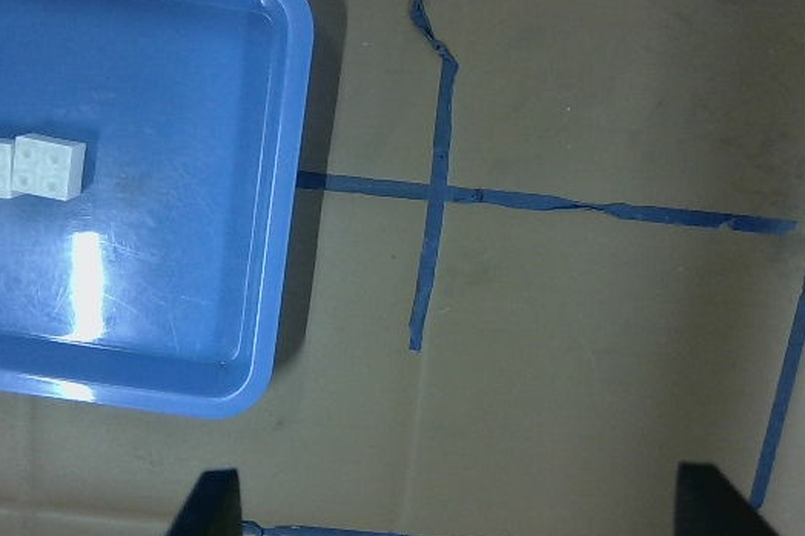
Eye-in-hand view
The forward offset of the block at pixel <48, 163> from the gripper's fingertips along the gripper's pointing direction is 25 centimetres.
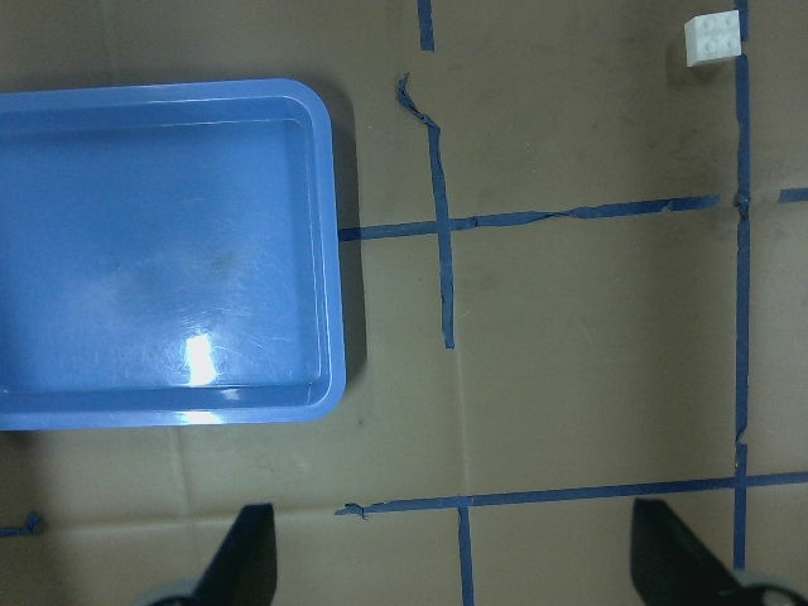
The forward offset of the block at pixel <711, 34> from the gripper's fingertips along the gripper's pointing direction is 29 centimetres.
